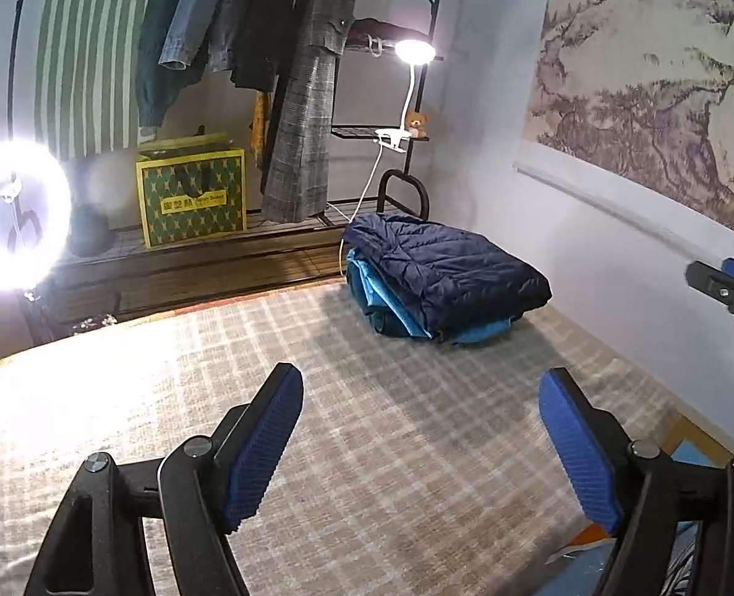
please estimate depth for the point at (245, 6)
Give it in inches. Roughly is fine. Depth: 27 in.
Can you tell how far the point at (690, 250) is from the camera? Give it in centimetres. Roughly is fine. 80 cm.
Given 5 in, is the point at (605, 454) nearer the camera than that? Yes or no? Yes.
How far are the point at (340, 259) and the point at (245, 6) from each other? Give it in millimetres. It comes to 1051 mm.
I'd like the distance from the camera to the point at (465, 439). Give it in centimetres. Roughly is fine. 49 cm, roughly.
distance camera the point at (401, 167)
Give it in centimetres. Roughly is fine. Approximately 177 cm.
